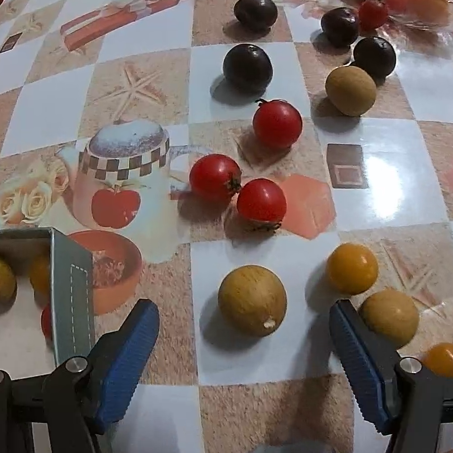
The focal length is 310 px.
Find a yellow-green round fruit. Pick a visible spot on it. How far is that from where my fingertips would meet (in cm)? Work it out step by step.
Where the fingertips would meet: at (243, 303), depth ≈ 13.1 cm
Yellow-green round fruit: at (252, 297), depth ≈ 10.5 cm
Forward = object depth - fingertip depth = 10.5 - 13.1 = -2.6 cm
Right of the fingertips ≈ 0.4 cm
Down from the fingertips ≈ -0.9 cm
Total distance = sqrt(forward^2 + right^2 + down^2) = sqrt((-2.6)^2 + 0.4^2 + (-0.9)^2) = 2.8 cm
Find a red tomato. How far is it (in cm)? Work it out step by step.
Location: (277, 121)
Opposite edges: (252, 123), (302, 124)
Span in the image = sqrt((302 - 252)^2 + (124 - 123)^2) = 50 px
Actual span ≈ 2.3 cm
Distance = focal length * actual span / span in the image = 310 * 2.3 / 50 = 14.3 cm
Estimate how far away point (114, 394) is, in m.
0.069
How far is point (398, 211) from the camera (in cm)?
13.8
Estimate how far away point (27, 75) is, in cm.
17.1
